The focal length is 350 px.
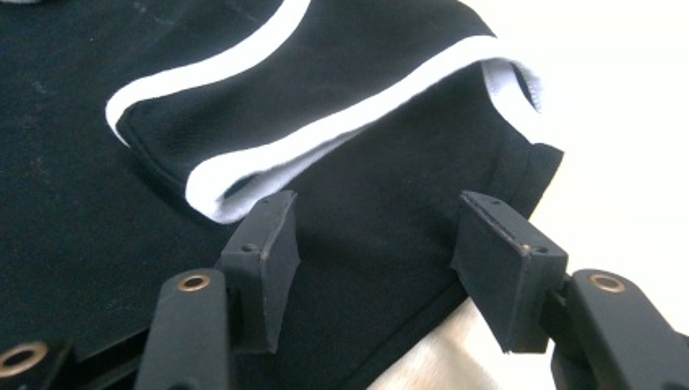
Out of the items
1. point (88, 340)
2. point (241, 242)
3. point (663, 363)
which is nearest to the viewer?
point (663, 363)

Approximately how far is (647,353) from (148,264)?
0.14 meters

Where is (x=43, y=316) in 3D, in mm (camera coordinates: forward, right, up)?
(115, -99, -40)

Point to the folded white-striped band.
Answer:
[325,122]

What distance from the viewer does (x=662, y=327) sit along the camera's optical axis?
0.179 feet

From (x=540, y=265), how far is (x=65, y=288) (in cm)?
14.5

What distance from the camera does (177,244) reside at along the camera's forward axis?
0.13 m

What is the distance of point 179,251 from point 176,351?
0.289 feet

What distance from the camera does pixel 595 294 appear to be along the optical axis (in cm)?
6.2

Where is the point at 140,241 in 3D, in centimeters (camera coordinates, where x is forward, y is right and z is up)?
(13.2, -7.6, -1.8)

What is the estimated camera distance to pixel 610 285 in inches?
2.54

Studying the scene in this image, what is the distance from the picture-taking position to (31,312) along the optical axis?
115mm

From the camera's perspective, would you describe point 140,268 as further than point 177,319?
Yes

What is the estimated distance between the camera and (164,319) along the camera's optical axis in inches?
2.23

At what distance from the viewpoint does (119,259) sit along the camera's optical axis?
12.7 centimetres

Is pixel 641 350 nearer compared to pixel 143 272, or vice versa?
pixel 641 350

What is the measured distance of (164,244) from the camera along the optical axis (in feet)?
0.43
